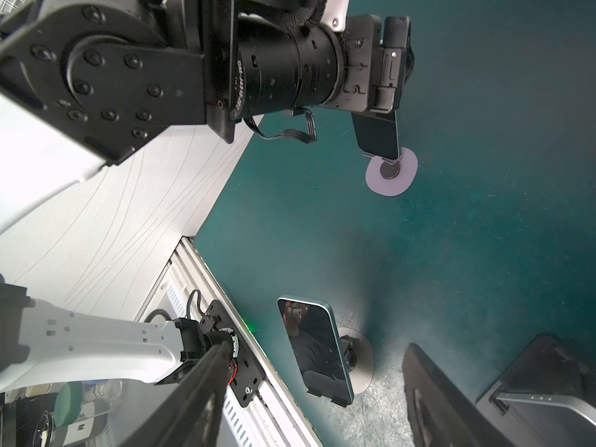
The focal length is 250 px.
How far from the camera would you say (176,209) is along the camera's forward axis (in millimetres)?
662

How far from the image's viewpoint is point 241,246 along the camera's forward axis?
57.6 centimetres

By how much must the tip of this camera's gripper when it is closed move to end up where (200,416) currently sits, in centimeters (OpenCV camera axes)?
(-3.4, 0.6, -1.7)

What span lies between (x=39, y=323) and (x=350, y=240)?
377 millimetres

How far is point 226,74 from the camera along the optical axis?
13.8cm

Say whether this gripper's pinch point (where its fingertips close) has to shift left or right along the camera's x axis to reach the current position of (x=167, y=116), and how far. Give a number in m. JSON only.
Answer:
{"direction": "left", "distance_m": 0.073}

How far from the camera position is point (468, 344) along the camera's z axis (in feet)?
0.996

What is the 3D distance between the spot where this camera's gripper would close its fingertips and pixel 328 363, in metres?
0.230

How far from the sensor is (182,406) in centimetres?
6.7

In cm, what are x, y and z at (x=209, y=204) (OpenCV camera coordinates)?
(-23.5, -4.9, 69.5)

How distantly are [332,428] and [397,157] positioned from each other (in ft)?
1.254

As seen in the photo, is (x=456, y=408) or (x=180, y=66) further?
(x=180, y=66)

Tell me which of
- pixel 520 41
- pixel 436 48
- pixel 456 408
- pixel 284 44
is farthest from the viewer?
pixel 436 48

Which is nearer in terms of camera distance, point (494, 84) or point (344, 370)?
point (344, 370)

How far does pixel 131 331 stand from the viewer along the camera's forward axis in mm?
334

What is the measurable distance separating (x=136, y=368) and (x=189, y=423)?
0.328m

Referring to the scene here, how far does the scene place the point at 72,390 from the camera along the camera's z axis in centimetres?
62.2

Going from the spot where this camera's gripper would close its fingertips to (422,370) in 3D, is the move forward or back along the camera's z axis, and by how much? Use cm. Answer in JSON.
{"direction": "back", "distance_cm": 1.8}

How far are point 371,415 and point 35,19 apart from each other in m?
0.456

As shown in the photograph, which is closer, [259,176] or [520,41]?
[520,41]

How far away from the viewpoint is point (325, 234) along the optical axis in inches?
17.99

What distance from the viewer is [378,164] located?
0.425m

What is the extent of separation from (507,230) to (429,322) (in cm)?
15.0

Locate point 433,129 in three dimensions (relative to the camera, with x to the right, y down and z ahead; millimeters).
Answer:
(218, -141, 384)

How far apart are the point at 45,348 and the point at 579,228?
558mm

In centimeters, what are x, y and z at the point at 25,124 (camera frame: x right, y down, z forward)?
(-11.8, -4.0, 11.7)

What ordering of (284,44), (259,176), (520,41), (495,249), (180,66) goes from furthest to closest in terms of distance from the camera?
(259,176)
(520,41)
(495,249)
(284,44)
(180,66)
